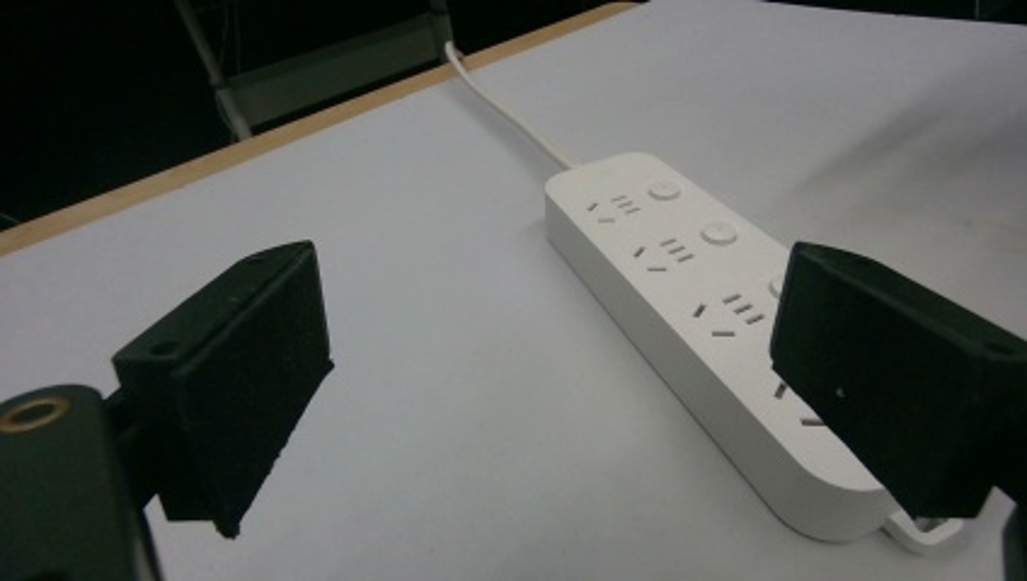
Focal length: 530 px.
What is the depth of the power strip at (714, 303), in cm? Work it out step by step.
Physical span: about 21.1 cm
Endpoints: (601, 163), (915, 551)
Apparent span = sqrt((915 - 601)^2 + (551 - 163)^2) = 499 px
Depth = focal length * physical span / apparent span = 530 * 21.1 / 499 = 22.4 cm
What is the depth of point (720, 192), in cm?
31.4
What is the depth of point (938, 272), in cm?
24.3
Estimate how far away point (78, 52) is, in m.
1.41
